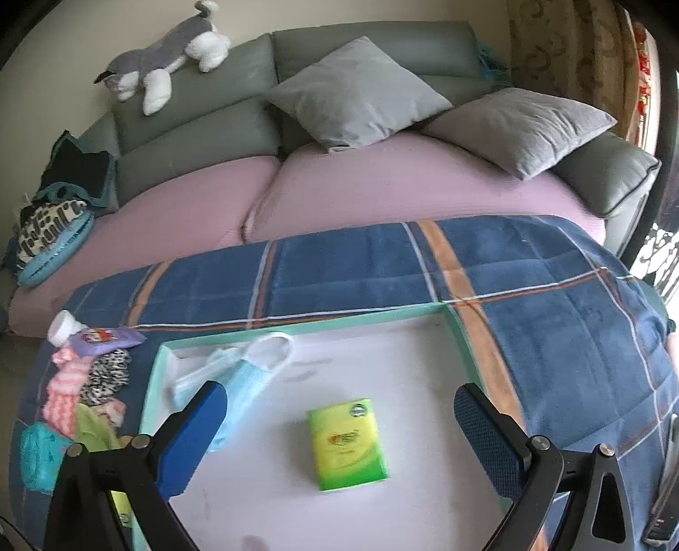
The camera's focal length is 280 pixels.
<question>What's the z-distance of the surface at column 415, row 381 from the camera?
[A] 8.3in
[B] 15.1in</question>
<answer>A</answer>
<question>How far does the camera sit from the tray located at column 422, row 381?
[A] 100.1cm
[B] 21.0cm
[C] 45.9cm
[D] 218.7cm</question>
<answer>B</answer>
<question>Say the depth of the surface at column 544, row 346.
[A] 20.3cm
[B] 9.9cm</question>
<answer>A</answer>
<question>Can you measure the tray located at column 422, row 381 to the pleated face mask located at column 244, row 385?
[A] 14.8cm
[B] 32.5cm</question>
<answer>A</answer>
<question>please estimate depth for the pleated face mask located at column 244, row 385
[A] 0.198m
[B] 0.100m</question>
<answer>A</answer>
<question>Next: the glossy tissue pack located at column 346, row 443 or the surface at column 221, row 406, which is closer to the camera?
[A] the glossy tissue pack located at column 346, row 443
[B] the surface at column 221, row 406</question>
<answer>B</answer>
